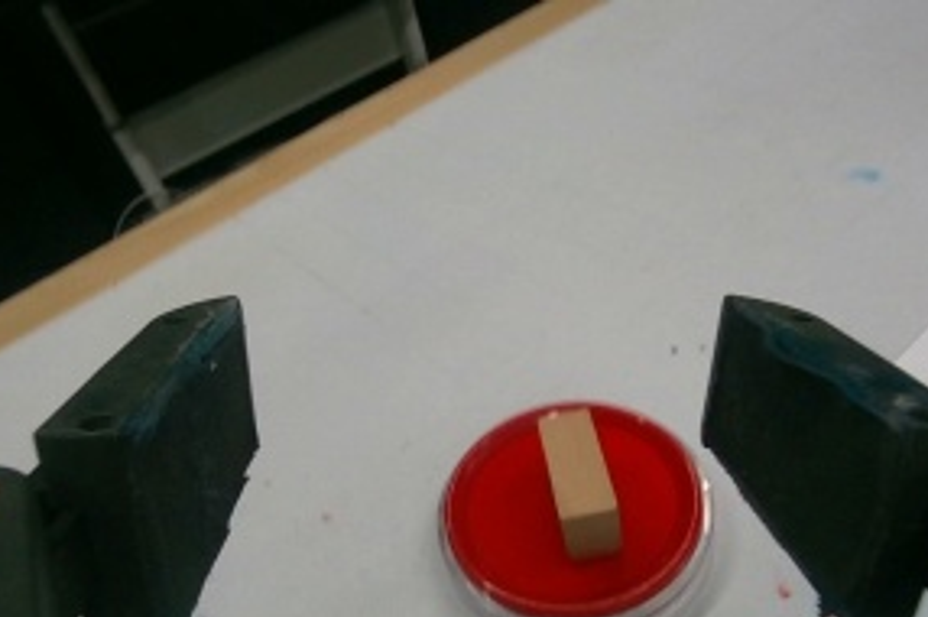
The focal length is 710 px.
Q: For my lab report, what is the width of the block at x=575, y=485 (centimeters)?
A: 1.4 cm wide.
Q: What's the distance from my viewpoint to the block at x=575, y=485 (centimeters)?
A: 18.3 cm or so.
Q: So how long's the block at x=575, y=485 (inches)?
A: I'd say 1.6 in.
